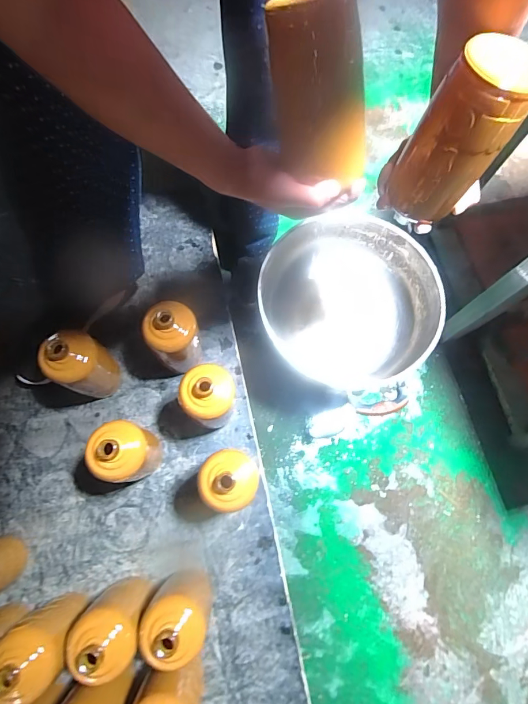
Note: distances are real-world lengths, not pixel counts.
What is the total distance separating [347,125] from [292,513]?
2.187ft

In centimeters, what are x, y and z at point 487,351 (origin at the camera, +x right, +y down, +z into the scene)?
(48.2, -0.1, 83.6)

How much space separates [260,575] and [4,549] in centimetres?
38.3

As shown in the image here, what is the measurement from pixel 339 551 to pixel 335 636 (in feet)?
0.464

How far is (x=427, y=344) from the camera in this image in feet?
2.249

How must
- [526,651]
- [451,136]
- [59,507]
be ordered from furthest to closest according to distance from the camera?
[526,651] → [59,507] → [451,136]

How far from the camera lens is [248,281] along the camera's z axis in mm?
837

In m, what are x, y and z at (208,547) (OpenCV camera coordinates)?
(-0.092, 0.323, 0.641)

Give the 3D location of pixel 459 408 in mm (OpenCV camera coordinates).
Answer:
(434, 125, 857)

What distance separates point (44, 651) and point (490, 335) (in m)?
0.935

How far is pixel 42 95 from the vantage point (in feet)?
1.247

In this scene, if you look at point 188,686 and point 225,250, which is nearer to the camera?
point 188,686

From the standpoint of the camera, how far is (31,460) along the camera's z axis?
661mm

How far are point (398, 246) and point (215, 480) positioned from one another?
556 mm

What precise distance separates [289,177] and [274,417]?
0.530 metres

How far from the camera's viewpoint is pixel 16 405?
68.4 centimetres

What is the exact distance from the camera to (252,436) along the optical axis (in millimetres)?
691

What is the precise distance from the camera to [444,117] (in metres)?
0.366

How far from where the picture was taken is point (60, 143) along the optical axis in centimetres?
42.2

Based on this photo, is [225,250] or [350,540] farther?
[225,250]

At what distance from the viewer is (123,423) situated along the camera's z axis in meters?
0.530

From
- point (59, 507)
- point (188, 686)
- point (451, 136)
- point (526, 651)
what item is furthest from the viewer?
point (526, 651)
